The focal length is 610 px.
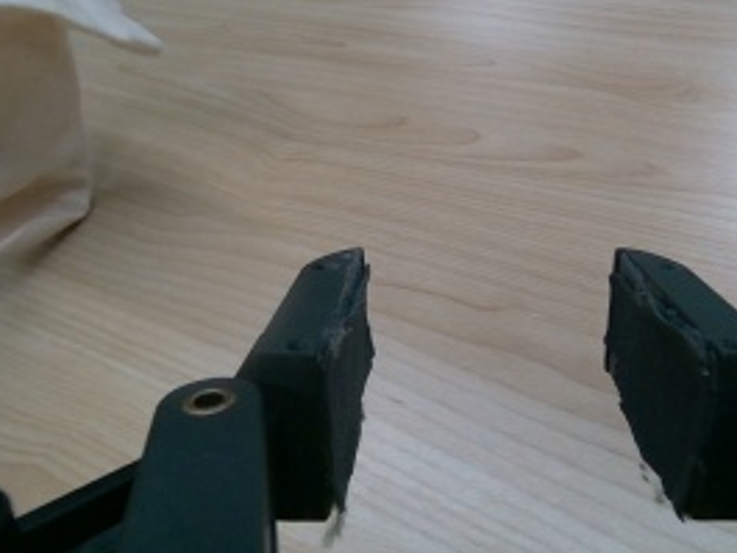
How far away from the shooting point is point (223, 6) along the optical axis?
0.442 m

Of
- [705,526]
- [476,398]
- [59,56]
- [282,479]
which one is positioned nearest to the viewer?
[282,479]

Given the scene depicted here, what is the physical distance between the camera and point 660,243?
22.5 cm

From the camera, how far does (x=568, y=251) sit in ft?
0.763

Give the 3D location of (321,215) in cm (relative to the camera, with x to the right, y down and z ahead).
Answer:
(-2.0, -2.8, 27.8)

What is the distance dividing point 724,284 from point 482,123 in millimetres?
140

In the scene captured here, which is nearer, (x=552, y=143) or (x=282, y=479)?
(x=282, y=479)

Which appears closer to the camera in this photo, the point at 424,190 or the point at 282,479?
the point at 282,479

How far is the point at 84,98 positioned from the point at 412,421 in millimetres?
313

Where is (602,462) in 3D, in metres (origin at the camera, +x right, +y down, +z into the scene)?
(0.071, 0.057, 0.178)

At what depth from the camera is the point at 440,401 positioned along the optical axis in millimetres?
205

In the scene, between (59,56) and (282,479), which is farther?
(59,56)

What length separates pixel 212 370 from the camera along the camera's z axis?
0.235m

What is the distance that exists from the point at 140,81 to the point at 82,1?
0.519ft

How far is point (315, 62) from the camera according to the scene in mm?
367

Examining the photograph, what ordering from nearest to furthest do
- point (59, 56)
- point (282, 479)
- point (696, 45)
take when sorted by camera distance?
point (282, 479), point (59, 56), point (696, 45)

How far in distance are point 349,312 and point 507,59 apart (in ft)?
0.937

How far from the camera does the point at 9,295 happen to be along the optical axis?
0.288 meters

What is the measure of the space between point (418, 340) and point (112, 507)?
0.160 metres

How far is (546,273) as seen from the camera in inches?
9.00

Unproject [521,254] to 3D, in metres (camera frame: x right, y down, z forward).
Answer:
(0.062, -0.009, 0.238)

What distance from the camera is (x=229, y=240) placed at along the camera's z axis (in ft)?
0.919

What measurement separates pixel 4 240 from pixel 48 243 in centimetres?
2.3
